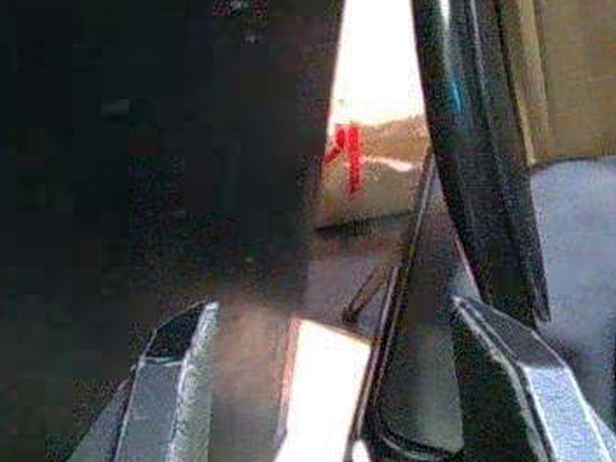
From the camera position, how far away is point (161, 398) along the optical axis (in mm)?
84

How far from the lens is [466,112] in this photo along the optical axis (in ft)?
1.040

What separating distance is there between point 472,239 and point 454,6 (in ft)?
0.343

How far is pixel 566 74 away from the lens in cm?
36.4

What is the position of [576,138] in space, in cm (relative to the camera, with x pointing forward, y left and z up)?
(39.2, -14.4, 5.0)

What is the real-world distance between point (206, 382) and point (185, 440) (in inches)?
0.66

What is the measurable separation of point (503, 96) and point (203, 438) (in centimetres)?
28.3

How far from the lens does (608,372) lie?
1.833 ft

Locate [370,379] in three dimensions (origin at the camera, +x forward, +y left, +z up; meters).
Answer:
(0.538, -0.047, -0.112)

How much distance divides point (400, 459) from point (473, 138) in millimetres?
269

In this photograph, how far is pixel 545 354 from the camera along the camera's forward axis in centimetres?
9.1

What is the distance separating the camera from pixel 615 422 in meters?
0.531

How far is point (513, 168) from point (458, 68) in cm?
6.0

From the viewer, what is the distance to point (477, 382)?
0.323 ft

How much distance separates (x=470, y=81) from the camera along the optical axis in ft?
1.033

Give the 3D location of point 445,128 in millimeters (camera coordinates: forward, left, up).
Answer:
(318, -61, 45)

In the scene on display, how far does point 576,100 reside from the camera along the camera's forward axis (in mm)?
374
